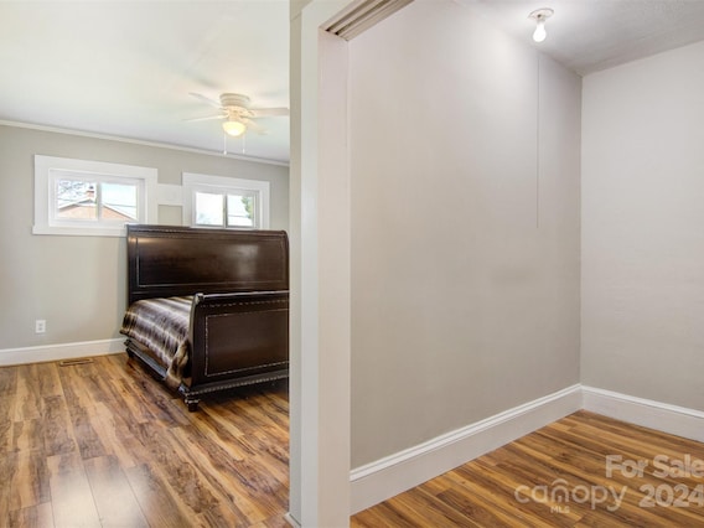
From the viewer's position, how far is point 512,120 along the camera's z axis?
96.1 inches

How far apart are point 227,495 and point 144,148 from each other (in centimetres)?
416

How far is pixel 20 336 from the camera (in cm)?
395

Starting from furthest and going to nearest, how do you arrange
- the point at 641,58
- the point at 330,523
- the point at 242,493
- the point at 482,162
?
the point at 641,58 > the point at 482,162 > the point at 242,493 > the point at 330,523

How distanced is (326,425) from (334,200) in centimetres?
82

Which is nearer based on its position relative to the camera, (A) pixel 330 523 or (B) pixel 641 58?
(A) pixel 330 523

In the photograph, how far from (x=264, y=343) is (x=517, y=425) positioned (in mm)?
1824

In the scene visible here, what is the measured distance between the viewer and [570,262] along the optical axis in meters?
2.89

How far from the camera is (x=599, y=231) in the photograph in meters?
2.91

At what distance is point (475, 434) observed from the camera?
219 cm

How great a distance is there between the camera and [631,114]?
2.77 m

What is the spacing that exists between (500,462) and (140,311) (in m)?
3.40

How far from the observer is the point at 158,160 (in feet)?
15.6

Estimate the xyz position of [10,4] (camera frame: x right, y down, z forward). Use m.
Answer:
(-1.80, -1.37, 2.08)

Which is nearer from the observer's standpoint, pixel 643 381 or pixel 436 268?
pixel 436 268

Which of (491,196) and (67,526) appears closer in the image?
(67,526)

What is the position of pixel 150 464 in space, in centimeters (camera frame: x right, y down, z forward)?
(-105, 105, 209)

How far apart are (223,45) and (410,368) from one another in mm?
2252

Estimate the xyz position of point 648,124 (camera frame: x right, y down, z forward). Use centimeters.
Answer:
(191, -90, 270)

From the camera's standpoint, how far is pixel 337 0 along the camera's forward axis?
1333 mm

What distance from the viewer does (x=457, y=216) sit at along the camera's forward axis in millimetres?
2123

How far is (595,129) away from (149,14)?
116 inches

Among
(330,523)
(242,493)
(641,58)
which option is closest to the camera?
(330,523)
